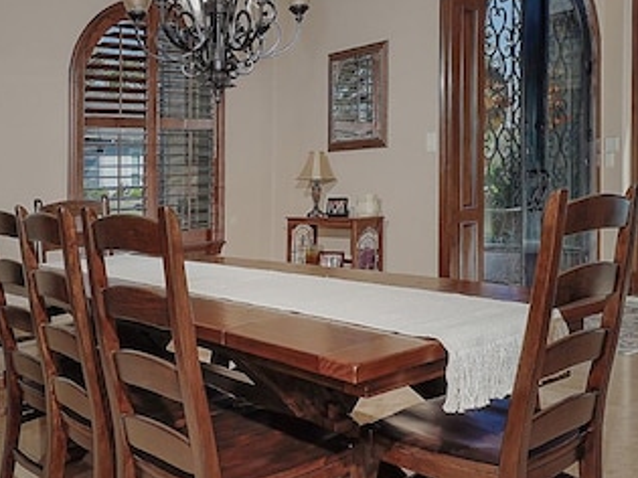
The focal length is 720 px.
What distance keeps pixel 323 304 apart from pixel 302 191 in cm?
328

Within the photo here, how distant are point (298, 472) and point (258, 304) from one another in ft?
1.75

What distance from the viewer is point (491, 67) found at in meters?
5.67

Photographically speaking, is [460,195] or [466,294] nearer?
[466,294]

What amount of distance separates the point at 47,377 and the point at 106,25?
2903mm

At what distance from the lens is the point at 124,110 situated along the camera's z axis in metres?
4.48

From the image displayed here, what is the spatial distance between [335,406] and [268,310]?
0.31m

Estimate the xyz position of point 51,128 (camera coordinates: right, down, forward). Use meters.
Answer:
(-1.62, -0.67, 4.16)

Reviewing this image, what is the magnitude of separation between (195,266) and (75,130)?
1853mm

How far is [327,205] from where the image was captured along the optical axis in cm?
490

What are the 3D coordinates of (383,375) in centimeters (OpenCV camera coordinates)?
(13, 28, 151)

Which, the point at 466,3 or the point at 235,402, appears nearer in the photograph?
the point at 235,402

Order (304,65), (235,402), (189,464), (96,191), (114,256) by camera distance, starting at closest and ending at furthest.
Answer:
(189,464) → (235,402) → (114,256) → (96,191) → (304,65)

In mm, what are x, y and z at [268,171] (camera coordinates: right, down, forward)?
(-393, -519, 5405)

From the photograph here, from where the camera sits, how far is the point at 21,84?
4.02 metres

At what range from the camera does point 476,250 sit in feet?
15.1

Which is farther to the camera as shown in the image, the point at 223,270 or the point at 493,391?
the point at 223,270

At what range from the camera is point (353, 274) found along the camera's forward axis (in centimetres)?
271

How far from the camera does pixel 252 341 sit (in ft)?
5.45

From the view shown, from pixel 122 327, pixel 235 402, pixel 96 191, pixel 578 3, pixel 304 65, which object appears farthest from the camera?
pixel 578 3

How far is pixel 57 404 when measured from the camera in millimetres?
2093

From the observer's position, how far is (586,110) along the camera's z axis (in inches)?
262

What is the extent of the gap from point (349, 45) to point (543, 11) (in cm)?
218
